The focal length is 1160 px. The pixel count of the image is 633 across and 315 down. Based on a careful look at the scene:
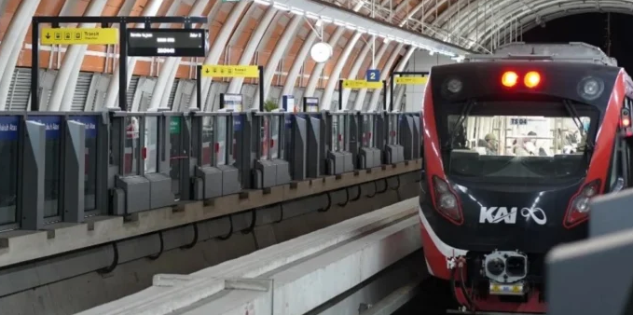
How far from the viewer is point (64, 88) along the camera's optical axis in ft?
97.0

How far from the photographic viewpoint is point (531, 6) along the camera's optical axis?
69.0m

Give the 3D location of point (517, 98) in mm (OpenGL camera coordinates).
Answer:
(2020, 597, -11889)

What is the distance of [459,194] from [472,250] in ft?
1.84

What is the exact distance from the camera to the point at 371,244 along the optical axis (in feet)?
40.1

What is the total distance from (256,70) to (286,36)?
1211cm

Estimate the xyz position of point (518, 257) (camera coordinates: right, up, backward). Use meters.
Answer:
(1.95, -0.97, -11.44)

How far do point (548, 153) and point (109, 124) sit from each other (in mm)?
5448

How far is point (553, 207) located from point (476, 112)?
128 cm

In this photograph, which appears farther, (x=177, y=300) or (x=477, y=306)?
(x=477, y=306)

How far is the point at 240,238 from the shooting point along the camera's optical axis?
18535 millimetres

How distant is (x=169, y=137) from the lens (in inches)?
630

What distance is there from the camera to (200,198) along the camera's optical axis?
16.8 metres

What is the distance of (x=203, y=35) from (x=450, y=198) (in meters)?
10.0

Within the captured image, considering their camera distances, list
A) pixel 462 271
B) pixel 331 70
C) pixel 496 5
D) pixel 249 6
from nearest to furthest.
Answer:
pixel 462 271, pixel 249 6, pixel 331 70, pixel 496 5

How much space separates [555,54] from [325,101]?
3618cm

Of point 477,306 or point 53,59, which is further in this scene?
point 53,59

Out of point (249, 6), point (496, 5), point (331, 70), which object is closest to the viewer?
point (249, 6)

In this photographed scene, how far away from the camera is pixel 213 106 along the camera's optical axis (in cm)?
4226

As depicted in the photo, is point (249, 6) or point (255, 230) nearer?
point (255, 230)

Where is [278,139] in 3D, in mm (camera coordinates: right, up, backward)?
(-679, 322, -20659)

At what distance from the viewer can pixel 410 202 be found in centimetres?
2008

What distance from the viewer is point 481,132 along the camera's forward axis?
1194cm
